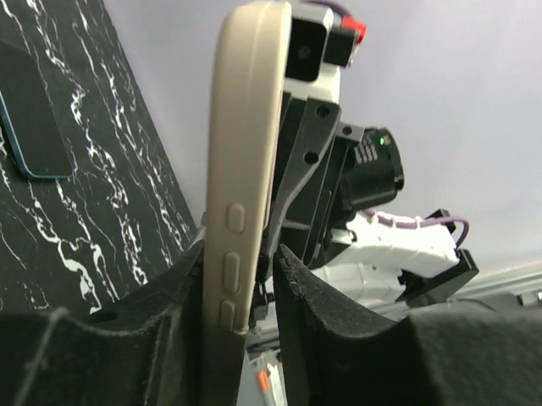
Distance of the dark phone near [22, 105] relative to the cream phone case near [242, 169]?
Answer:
37.2 cm
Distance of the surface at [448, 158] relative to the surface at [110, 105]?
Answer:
61.8 cm
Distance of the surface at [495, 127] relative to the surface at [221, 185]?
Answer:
76.9 cm
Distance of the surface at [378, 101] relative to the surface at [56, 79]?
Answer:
53.6 cm
